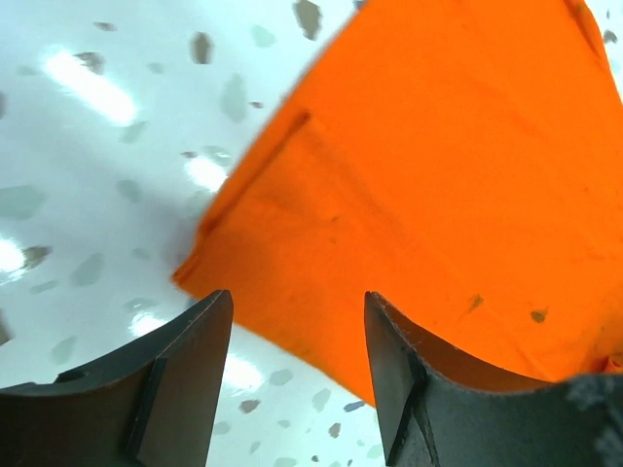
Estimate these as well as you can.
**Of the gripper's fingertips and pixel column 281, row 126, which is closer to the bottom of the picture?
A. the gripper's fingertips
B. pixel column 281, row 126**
A. the gripper's fingertips

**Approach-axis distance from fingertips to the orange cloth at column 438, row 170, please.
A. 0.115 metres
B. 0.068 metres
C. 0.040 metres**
A. 0.115 metres

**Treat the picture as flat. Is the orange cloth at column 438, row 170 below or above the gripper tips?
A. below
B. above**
B. above

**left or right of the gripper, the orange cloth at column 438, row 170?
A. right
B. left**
A. right

